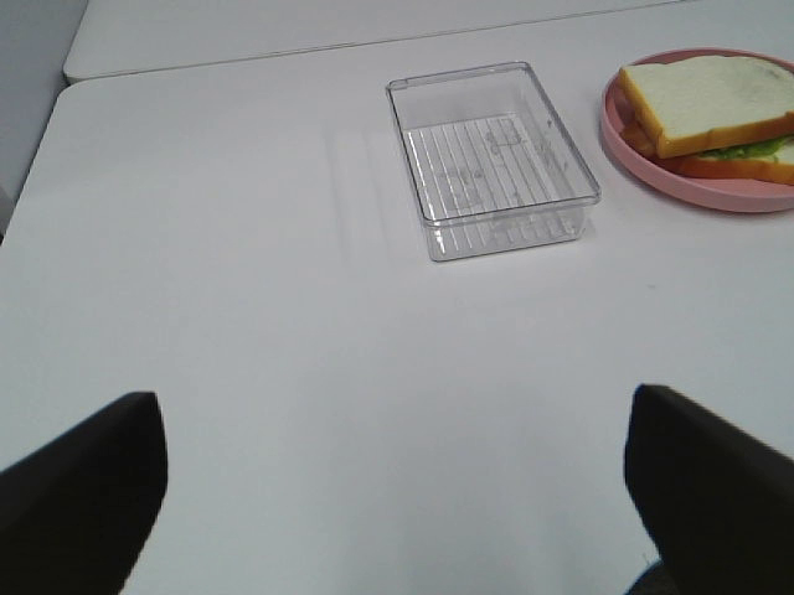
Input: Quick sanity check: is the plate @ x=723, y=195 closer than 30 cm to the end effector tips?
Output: no
